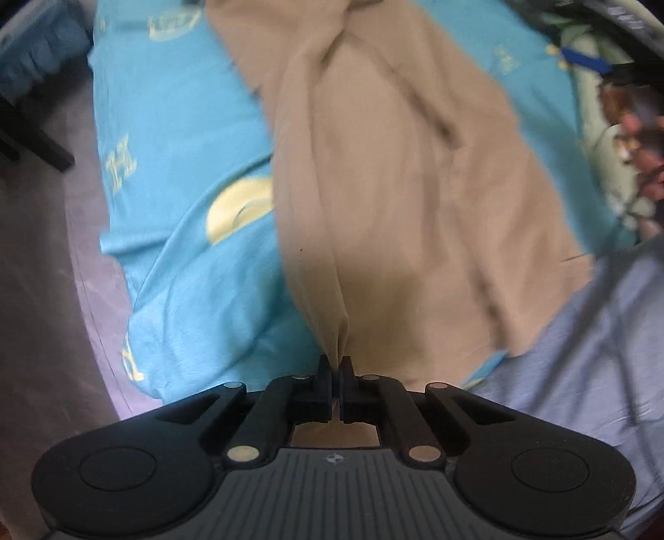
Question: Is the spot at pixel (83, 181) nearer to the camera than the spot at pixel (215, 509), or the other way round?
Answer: spot at pixel (215, 509)

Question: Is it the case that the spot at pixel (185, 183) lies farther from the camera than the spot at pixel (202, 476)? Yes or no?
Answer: yes

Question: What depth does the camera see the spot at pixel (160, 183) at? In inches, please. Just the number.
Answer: 8.1

